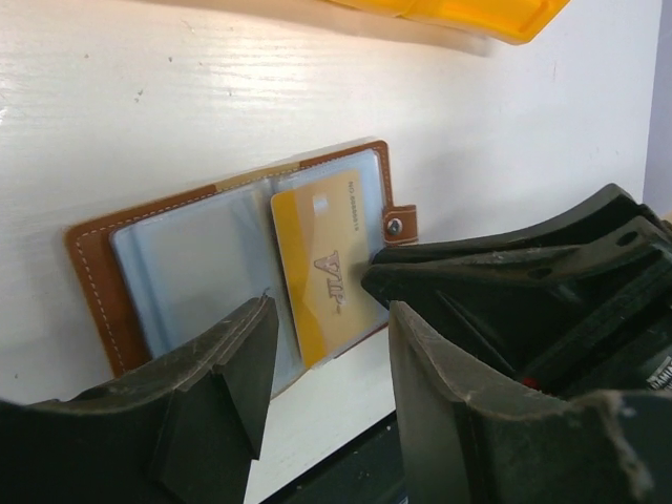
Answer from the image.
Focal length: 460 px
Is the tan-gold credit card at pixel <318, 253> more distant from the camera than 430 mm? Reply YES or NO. NO.
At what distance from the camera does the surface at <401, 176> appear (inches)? 10.4 in.
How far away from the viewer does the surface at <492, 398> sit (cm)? 6.9 cm.
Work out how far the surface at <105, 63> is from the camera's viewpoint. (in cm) 15.3 cm.
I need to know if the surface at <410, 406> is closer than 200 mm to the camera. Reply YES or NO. YES.
